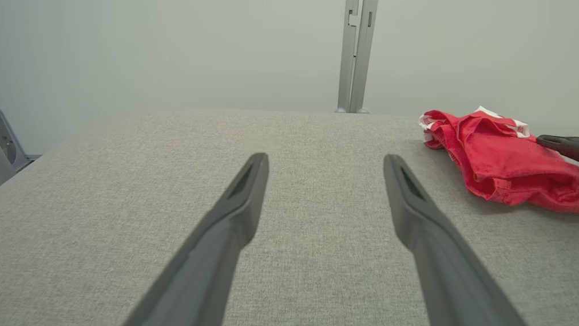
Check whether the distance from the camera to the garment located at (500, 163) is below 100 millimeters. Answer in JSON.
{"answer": false}

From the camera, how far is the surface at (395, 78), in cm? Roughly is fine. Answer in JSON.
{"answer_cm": 74}

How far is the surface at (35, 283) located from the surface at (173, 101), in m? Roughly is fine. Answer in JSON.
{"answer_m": 0.67}

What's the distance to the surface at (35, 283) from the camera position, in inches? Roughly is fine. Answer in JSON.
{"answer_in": 9}

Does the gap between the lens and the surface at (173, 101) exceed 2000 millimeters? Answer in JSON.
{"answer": false}

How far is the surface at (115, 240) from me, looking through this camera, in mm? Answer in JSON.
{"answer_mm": 258}

